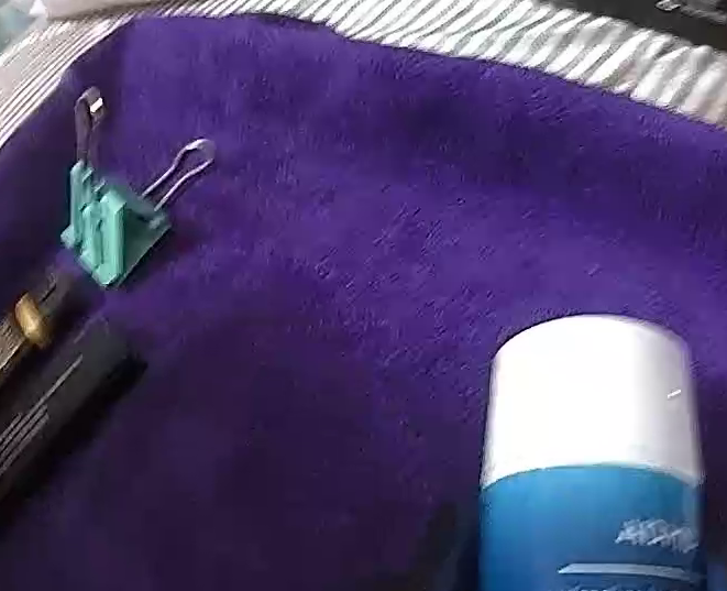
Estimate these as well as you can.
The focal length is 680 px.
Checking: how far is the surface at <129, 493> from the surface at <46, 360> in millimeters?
~58 millimeters
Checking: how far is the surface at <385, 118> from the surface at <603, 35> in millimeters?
~93 millimeters
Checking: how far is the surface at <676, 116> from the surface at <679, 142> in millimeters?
~7 millimeters
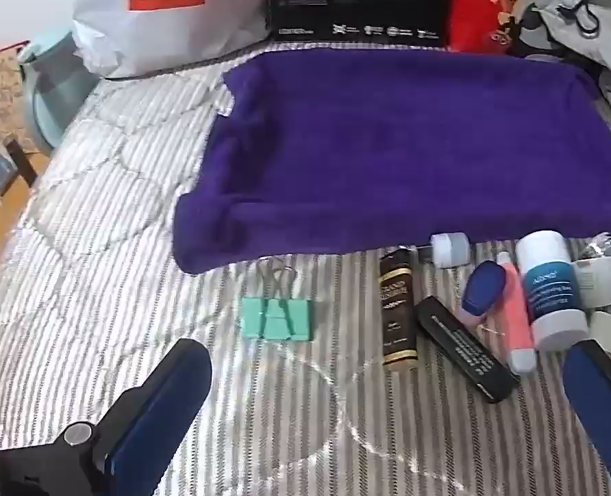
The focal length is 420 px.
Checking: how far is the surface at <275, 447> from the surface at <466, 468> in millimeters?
~107 millimeters
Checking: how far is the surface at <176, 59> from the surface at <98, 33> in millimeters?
~108 millimeters
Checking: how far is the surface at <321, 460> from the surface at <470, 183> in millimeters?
~232 millimeters
